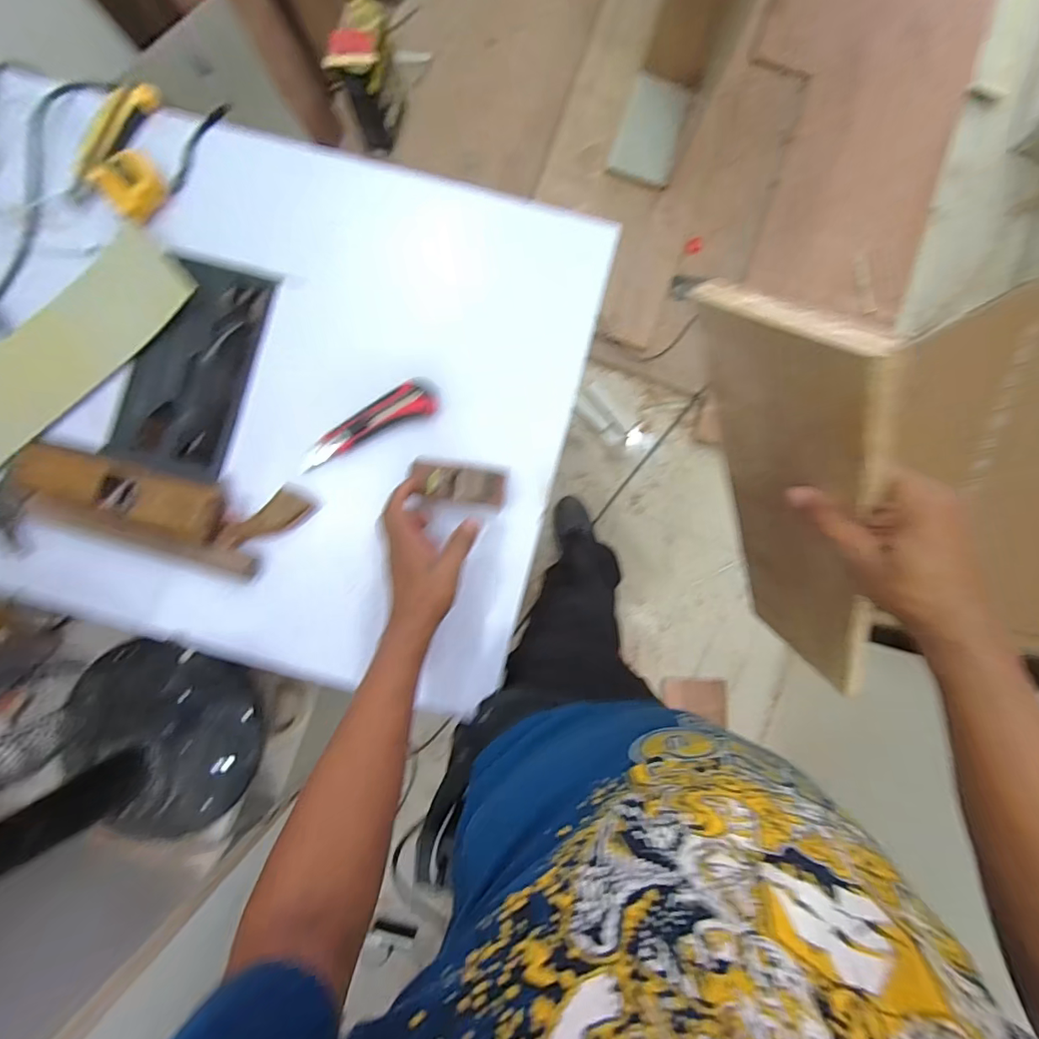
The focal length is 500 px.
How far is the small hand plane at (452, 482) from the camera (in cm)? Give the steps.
Opposite edges: (409, 476), (507, 485)
Real span across the line of sight ~ 11.2 cm
Span in the image = sqrt((507 - 409)**2 + (485 - 476)**2) = 98 px
Distance = focal length * real span / span in the image = 500 * 11.2 / 98 = 57.1 cm
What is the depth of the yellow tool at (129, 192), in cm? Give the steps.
Opposite edges: (106, 159), (156, 214)
Real span across the line of sight ~ 8.6 cm
Span in the image = sqrt((156 - 106)**2 + (214 - 159)**2) = 74 px
Distance = focal length * real span / span in the image = 500 * 8.6 / 74 = 58.1 cm
